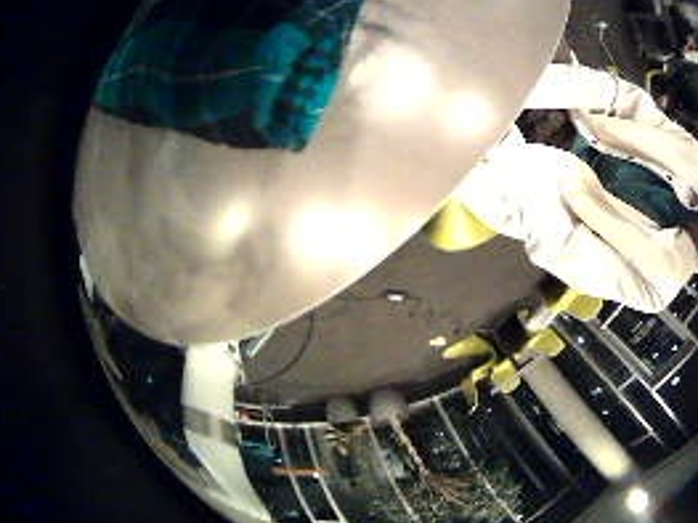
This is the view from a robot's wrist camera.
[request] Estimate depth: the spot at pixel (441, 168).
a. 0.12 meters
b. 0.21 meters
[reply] a. 0.12 meters
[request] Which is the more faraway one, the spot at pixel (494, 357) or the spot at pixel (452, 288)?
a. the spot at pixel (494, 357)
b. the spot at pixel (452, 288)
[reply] a. the spot at pixel (494, 357)
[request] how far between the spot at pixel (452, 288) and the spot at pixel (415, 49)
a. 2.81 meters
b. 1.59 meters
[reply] b. 1.59 meters
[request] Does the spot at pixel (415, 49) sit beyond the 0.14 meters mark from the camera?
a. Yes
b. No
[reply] b. No
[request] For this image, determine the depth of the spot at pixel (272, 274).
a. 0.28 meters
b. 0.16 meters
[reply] b. 0.16 meters
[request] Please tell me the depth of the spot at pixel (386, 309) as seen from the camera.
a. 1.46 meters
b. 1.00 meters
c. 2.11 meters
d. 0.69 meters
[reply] a. 1.46 meters
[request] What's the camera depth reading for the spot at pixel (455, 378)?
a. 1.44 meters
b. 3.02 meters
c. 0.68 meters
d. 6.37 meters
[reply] b. 3.02 meters
